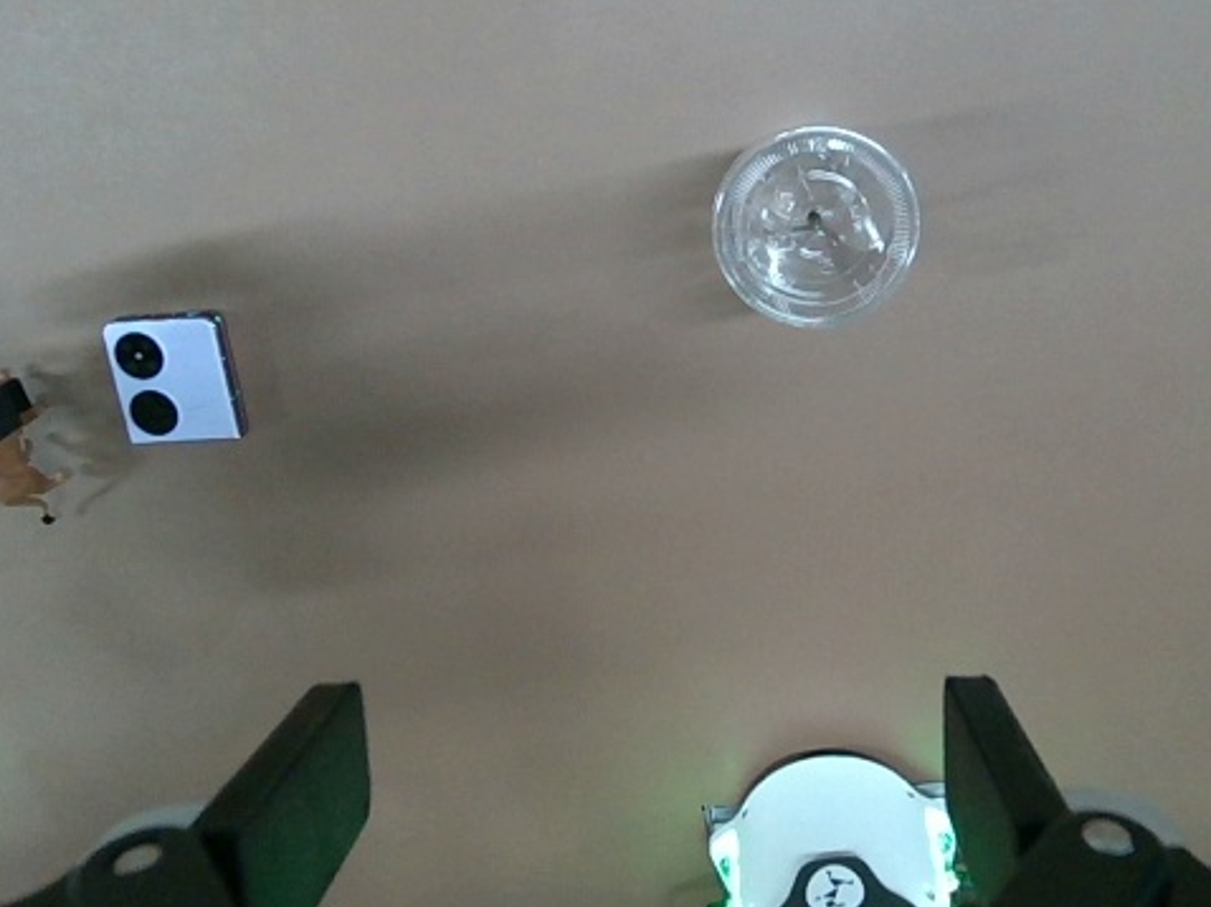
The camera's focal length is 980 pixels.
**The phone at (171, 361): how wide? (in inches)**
3.1 in

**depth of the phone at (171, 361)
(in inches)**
24.5 in

